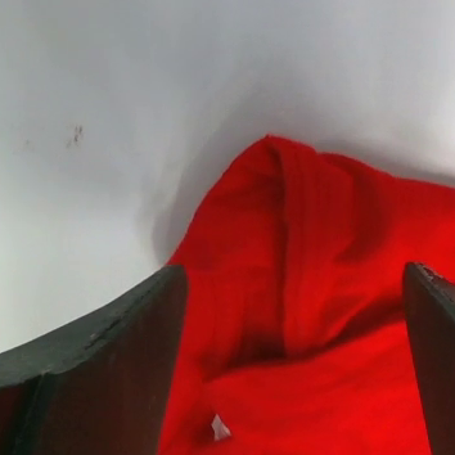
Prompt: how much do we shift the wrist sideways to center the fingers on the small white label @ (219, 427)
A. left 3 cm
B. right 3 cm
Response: A

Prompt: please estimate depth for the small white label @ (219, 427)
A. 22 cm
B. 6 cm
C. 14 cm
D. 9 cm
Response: A

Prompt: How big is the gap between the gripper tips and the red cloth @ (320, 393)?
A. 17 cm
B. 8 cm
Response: B

